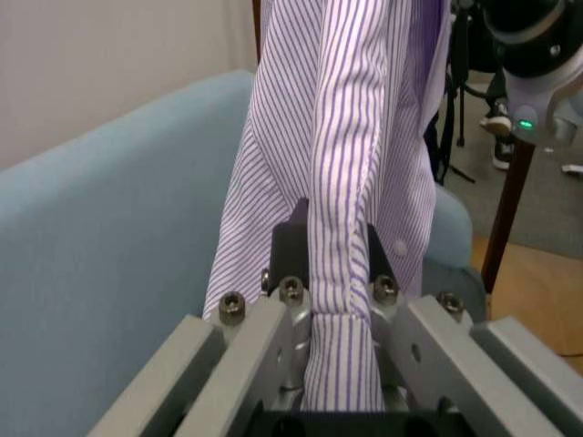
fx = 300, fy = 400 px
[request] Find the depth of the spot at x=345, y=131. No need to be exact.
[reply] 0.11 metres
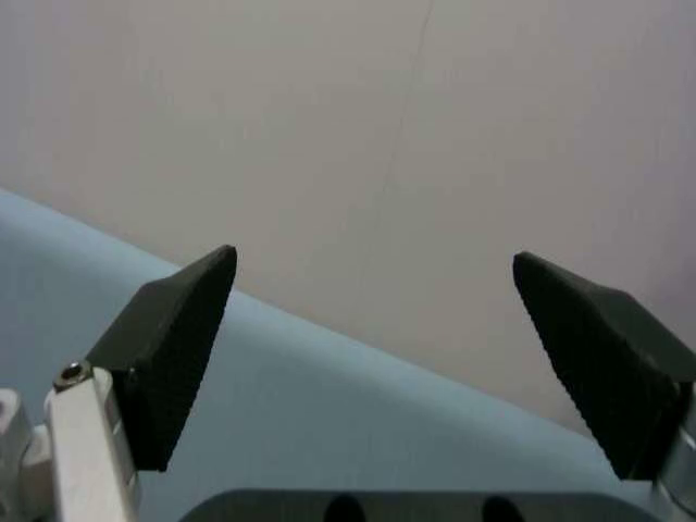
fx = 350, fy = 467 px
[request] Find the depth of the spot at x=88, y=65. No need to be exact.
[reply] 0.64 metres
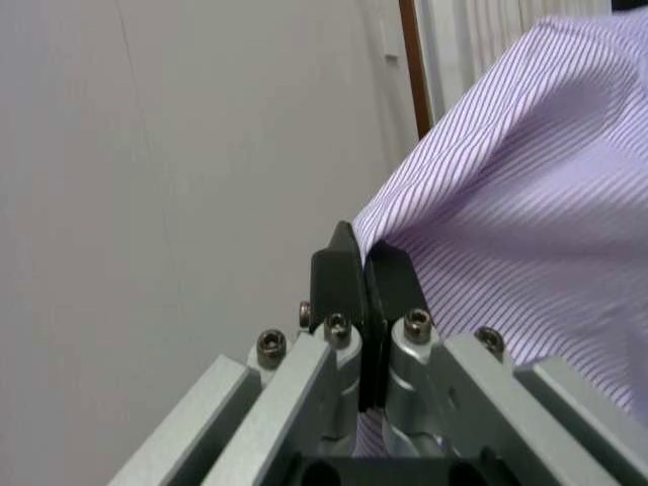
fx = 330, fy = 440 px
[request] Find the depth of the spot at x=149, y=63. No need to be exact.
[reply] 0.52 metres
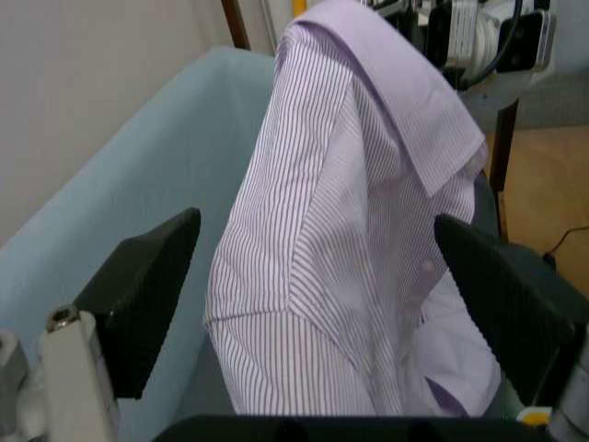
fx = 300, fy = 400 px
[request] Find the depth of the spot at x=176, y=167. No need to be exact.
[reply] 0.65 metres
